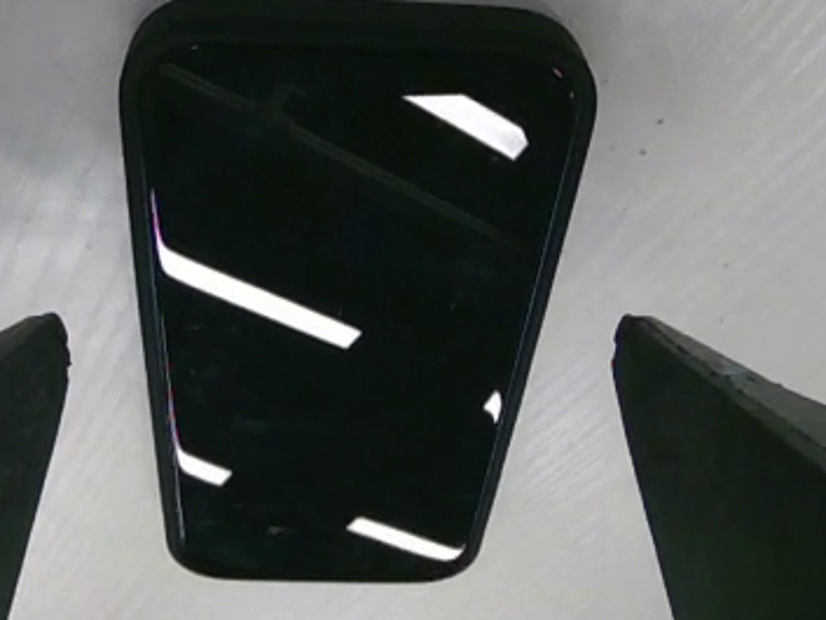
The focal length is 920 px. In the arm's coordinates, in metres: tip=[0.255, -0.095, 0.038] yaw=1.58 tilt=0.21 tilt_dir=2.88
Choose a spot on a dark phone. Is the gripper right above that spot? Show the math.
Dark phone: pixel (352, 171)
Where the gripper would land: (333, 251)
Error right in the picture ≈ 0.003 m
Error up in the picture ≈ 0.018 m
Picture right, in the arm's axes = (cos(yaw), sin(yaw)) = (cos(1.58), sin(1.58)) = (-0.009, 1.000)
Picture up, in the arm's axes = (-sin(yaw), cos(yaw)) = (-1.000, -0.009)
Move = error right × picture right + error up × picture up = 0.003 × (-0.009, 1.000) + 0.018 × (-1.000, -0.009) = (-0.018, 0.003) m
Target = tip + move = (0.255, -0.095) + (-0.018, 0.003) = (0.237, -0.092) m
Distance to move = √((-0.018)² + 0.003²) = 0.018 m
Lined up (within 0.02 m)? 0.018 < 0.02, so yes
